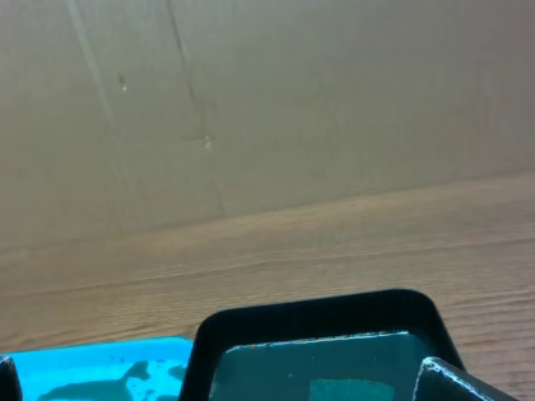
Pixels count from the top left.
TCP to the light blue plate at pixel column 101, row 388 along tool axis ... 20.6cm
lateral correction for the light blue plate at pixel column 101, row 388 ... left
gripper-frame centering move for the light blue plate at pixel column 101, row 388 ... left: 10.5cm / down: 21.7cm
